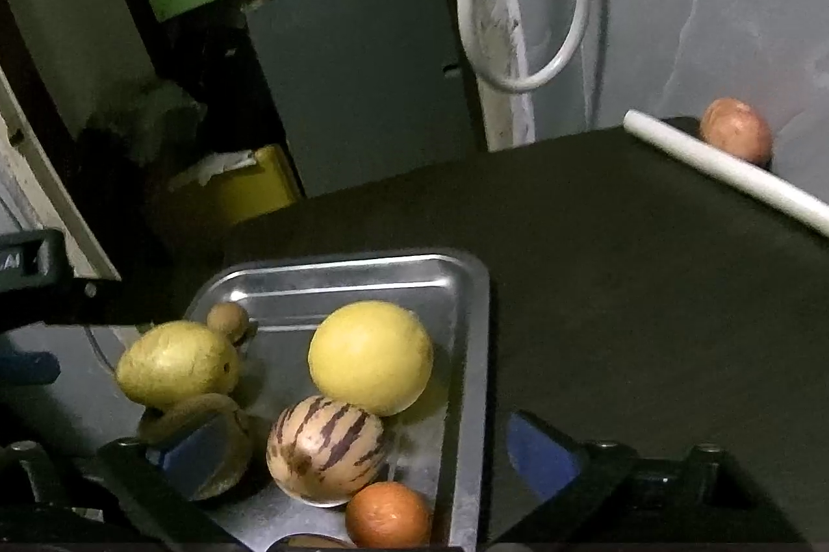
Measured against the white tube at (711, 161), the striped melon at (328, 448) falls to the left in the image.
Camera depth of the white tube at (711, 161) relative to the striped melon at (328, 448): farther.
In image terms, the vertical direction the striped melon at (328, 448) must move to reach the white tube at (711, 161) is up.
